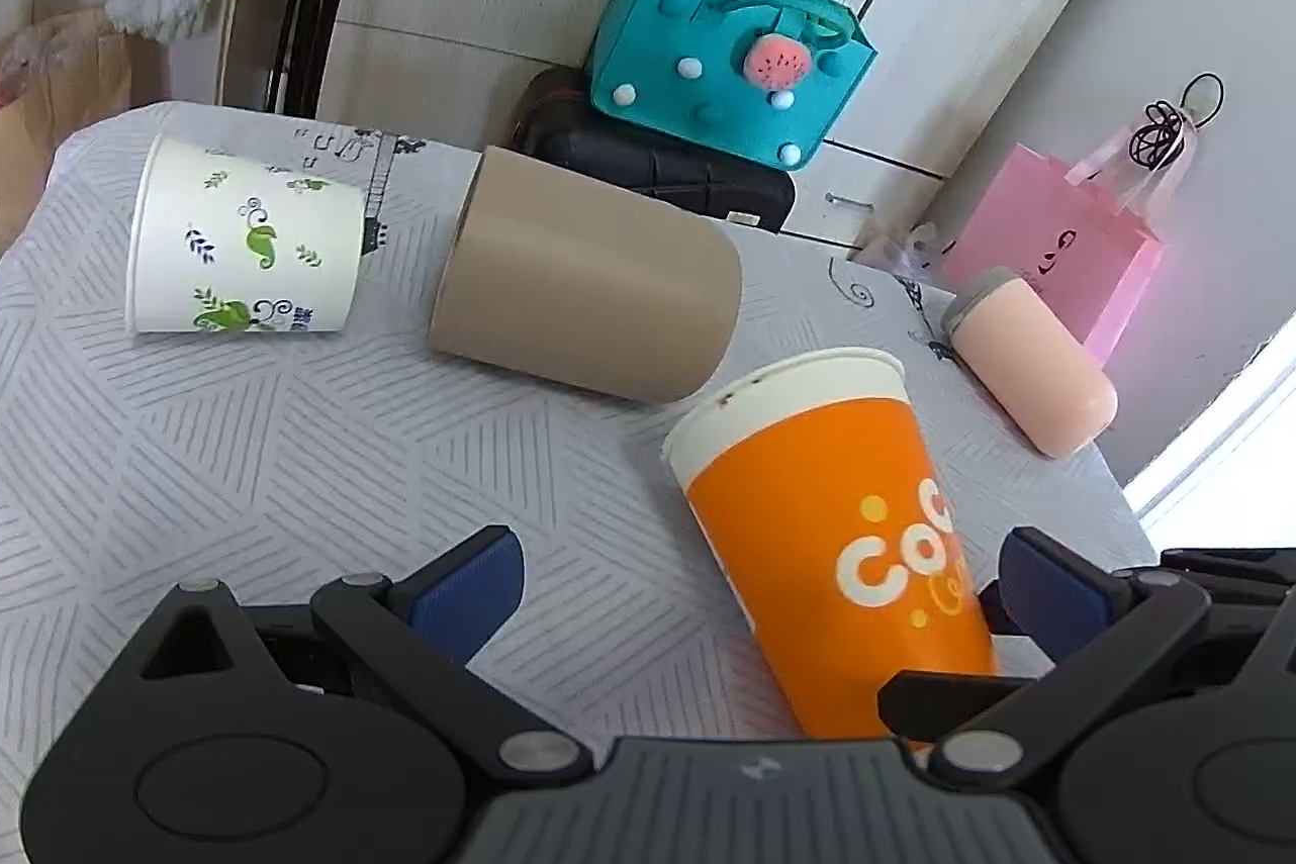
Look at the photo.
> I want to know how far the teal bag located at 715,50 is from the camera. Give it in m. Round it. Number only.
0.77
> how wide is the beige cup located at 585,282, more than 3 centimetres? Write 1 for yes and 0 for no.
1
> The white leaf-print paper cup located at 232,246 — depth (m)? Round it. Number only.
0.19
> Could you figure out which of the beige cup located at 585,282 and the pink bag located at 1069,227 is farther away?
pink bag
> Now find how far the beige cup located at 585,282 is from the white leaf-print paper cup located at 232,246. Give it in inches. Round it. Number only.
5
